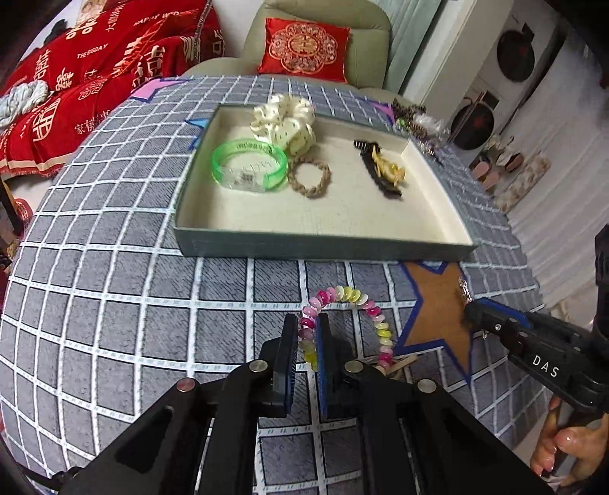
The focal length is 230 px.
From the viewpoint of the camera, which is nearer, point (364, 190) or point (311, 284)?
point (311, 284)

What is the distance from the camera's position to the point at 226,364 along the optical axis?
5.19 inches

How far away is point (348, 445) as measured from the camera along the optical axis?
11.8 centimetres

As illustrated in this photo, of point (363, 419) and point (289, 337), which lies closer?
point (363, 419)

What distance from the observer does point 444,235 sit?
0.251m

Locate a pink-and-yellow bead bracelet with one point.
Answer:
(352, 297)

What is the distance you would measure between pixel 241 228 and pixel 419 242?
0.485 ft

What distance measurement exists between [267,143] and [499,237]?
15.74 inches

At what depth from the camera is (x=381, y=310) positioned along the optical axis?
0.162m

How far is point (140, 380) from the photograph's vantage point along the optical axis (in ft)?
0.356

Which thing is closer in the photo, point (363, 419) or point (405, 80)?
point (363, 419)

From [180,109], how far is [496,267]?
537mm

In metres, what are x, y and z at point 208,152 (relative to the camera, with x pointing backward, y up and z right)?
(-0.208, 0.111, -0.101)

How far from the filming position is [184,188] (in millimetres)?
153

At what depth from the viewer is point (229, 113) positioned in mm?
246

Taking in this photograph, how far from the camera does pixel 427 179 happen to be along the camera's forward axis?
28.4 centimetres

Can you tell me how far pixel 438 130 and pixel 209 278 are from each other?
543 millimetres

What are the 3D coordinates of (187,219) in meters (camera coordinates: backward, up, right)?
(-0.160, 0.031, -0.090)
